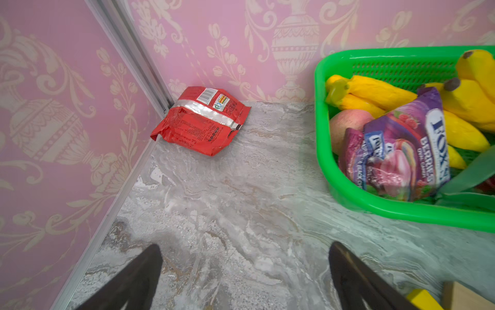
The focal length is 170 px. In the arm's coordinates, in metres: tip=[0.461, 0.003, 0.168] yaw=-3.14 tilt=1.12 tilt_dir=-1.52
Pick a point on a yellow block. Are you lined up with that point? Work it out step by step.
Yellow block: pixel (420, 297)
Spot straight below the gripper: (257, 274)
Error right in the image ~ 0.167 m
Error up in the image ~ -0.022 m
Image right, in the arm's axes = (cos(yaw), sin(yaw)) = (cos(-3.14), sin(-3.14)) = (-1.000, -0.002)
Image up, in the arm's axes = (-sin(yaw), cos(yaw)) = (0.002, -1.000)
Move = error right * image right + error up * image up = 0.167 * (-1.000, -0.002) + (-0.022) * (0.002, -1.000) = (-0.167, 0.022) m
Target = tip + move = (0.461, 0.003) + (-0.167, 0.022) = (0.294, 0.025) m
Length of the move = sqrt((-0.167)**2 + 0.022**2) = 0.168 m
Lined up (within 0.02 m)? 0.168 >= 0.02, so no
